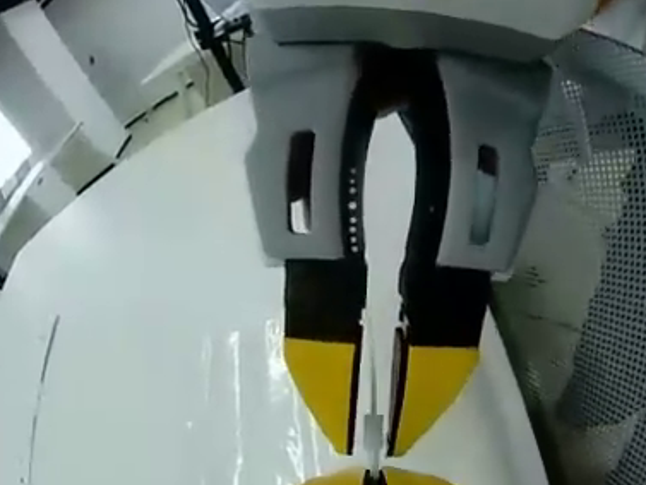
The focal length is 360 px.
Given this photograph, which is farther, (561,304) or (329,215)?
(561,304)

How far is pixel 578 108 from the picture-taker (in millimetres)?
168

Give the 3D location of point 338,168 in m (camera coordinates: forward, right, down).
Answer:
(0.103, 0.004, -0.021)

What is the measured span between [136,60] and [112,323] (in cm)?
452.6

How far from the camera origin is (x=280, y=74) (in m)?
0.094

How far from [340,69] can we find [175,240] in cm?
39.5

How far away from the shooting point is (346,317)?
11.2 centimetres

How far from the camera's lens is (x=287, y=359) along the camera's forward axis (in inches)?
4.61

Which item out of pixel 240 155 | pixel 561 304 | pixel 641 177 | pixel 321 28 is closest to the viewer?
pixel 321 28

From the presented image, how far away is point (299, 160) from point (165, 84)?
4.851 m

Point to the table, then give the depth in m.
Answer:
(137, 453), 0.257 m

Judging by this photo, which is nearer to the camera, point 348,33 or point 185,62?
point 348,33

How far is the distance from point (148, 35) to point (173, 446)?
4.624 metres

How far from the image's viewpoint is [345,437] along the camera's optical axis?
12.1 centimetres

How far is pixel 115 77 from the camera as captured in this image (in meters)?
3.717

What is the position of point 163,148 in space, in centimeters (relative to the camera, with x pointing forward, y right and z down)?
(71.5, -34.4, -21.1)

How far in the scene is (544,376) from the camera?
19.7cm

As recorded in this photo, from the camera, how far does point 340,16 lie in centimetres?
7.3
